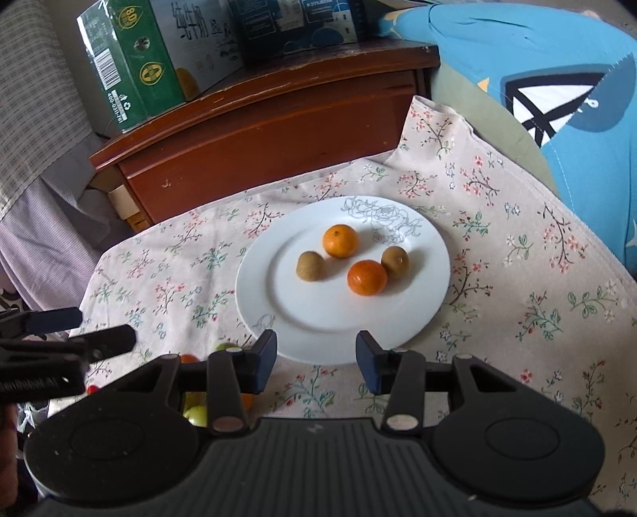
To reach the brown fruit @ (394, 261) starting at the green fruit @ (198, 415), which would be the wrong way to move in the image, left or right?
left
Reading the picture like a line of English text, which of the green fruit @ (198, 415) or the brown fruit @ (394, 261) would you reach last?
the brown fruit
